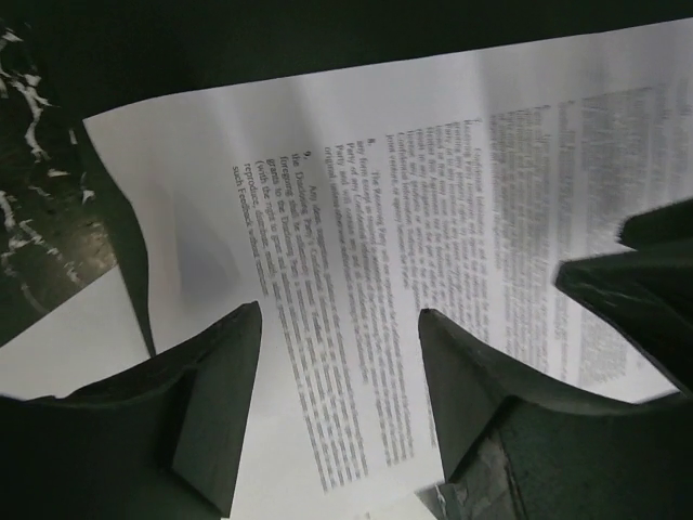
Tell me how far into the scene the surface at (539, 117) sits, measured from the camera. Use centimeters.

I'd say 18 cm.

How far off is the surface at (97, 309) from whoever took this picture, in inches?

About 6 in from the camera.

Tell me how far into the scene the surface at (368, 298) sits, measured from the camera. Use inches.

Approximately 7 in.

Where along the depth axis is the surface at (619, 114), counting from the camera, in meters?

Somewhere near 0.19 m.

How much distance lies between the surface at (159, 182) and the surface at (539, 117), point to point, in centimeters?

About 16 cm.

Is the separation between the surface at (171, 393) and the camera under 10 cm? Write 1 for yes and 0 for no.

1

